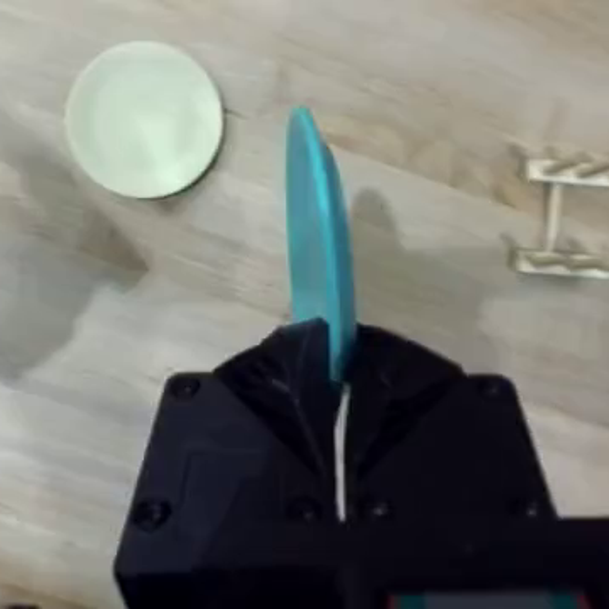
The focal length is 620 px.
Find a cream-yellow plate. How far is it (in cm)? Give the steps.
Location: (144, 119)
Opposite edges: (65, 120), (222, 120)
Size in the image = 222 - 65 = 157 px
Physical size ≈ 11.6 cm
Distance = focal length * physical size / size in the image = 620 * 11.6 / 157 = 45.8 cm
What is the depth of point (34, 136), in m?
0.463
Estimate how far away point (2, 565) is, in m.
0.471
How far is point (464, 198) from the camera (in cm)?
46.8
